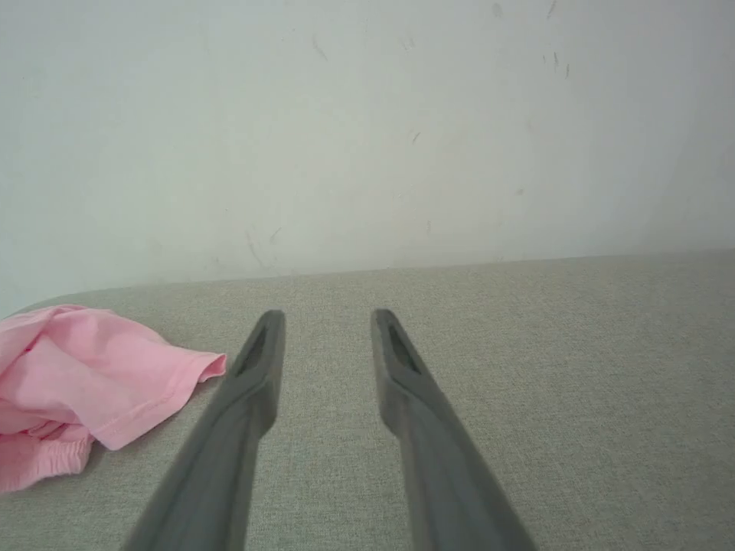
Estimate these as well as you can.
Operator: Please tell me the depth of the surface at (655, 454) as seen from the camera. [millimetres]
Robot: 235 mm
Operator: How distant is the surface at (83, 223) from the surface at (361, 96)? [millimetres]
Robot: 436 mm
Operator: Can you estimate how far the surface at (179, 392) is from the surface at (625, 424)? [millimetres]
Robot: 304 mm
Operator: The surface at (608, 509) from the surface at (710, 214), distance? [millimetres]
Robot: 609 mm
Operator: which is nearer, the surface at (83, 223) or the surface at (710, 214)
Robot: the surface at (83, 223)
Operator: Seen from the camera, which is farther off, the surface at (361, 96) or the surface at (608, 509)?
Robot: the surface at (361, 96)
